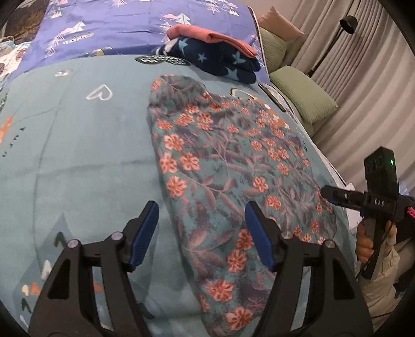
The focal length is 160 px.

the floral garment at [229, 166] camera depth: 6 in
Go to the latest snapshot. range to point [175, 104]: 8 in
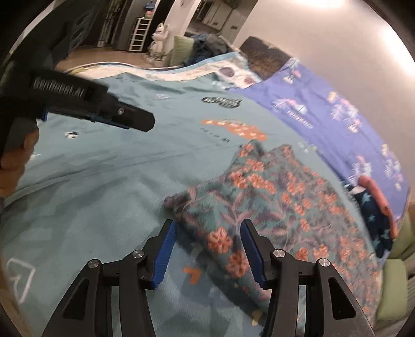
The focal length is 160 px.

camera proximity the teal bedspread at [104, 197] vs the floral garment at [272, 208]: The teal bedspread
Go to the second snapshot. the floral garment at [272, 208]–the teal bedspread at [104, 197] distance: 6 in
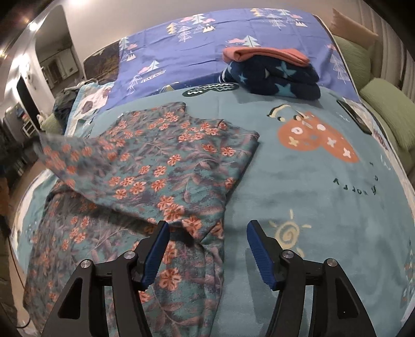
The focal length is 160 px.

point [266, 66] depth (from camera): 10 in
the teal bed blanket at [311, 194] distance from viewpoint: 6 in
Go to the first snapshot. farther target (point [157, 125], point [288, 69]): Point [288, 69]
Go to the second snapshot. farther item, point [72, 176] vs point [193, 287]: Point [72, 176]
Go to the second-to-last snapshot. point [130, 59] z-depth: 81 in
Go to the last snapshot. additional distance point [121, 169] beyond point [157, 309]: 5 in
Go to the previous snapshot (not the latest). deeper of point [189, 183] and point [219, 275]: Point [189, 183]
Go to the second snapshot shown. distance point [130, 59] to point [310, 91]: 118 in
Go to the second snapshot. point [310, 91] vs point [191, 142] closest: Point [191, 142]
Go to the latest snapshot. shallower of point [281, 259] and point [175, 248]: Point [281, 259]
